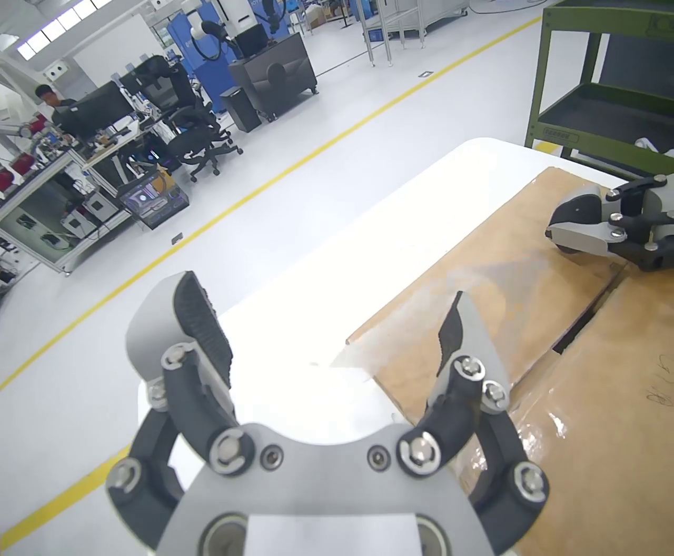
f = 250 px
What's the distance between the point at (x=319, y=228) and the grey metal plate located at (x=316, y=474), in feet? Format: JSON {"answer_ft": 5.2}
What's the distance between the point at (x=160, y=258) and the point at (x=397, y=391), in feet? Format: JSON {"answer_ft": 7.9}
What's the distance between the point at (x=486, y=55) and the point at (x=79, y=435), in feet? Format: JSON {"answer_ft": 14.7}
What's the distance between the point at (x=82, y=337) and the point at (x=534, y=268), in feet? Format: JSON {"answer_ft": 8.9}
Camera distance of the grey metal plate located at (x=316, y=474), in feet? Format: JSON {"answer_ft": 0.2}
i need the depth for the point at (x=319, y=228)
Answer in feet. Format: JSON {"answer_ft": 5.3}
